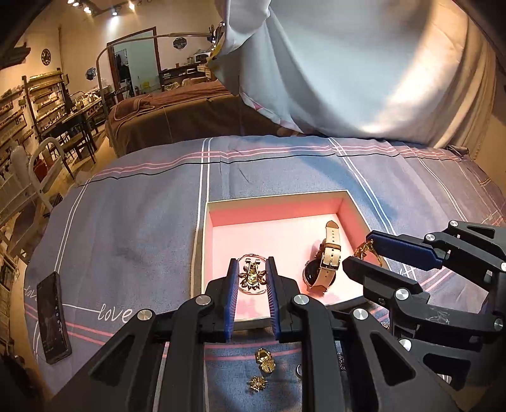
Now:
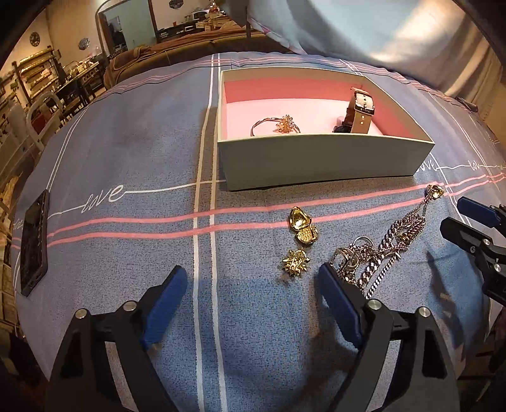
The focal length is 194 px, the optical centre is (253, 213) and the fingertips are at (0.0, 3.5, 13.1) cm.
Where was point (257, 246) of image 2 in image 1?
[233, 371]
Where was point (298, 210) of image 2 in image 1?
[263, 350]
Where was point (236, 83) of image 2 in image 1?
[221, 211]
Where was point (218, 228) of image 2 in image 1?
[206, 359]
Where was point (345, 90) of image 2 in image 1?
[325, 206]
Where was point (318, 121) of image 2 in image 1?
[293, 252]
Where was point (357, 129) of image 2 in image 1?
[321, 281]
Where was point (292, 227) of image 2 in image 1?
[258, 361]
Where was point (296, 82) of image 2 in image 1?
[276, 208]
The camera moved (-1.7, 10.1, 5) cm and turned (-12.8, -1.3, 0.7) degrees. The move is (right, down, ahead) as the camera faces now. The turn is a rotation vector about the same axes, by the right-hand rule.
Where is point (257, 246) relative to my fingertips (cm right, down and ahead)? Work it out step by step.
Match in image 1: (233, 371)
Lens distortion: too large to triangulate
Depth by eye ≈ 13.0 cm
Right of the camera = (x - centre x) · depth / focal length = (257 - 253) · 13.0 / 194 = 0.3 cm
Down from the camera = (y - centre y) · depth / focal length = (246 - 213) · 13.0 / 194 = 2.2 cm
From the fingertips = (right, down, depth) - fingertips = (0.3, 2.2, 13.0) - (0.0, 3.5, 13.1) = (0.3, -1.3, -0.1) cm
Would closing now pinch that exact spot? maybe
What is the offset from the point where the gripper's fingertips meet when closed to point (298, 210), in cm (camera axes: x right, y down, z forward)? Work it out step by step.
Match in image 1: (263, 350)
Lens distortion: too large to triangulate
Depth by eye ≈ 13.8 cm
Right of the camera = (x - centre x) · depth / focal length = (298 - 253) · 13.8 / 194 = 3.2 cm
Down from the camera = (y - centre y) · depth / focal length = (210 - 213) · 13.8 / 194 = -0.2 cm
From the fingertips = (right, down, depth) - fingertips = (3.2, -0.2, 13.8) - (0.0, 3.5, 13.1) = (3.2, -3.7, 0.7) cm
Would closing now pinch that exact spot? no
